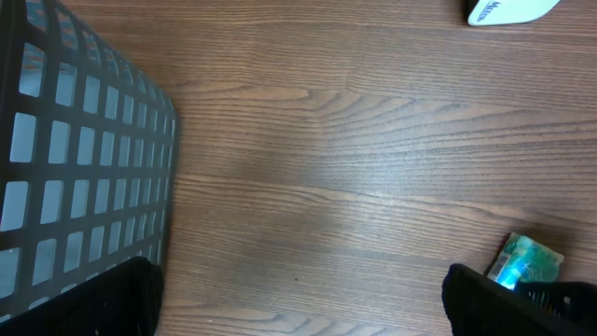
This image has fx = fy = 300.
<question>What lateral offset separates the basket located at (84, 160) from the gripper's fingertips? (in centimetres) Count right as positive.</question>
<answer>-15.0</answer>
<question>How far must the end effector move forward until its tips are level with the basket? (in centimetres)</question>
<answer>11.9</answer>
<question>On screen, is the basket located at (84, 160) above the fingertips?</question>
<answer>yes</answer>
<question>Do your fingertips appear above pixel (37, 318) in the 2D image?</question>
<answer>yes</answer>
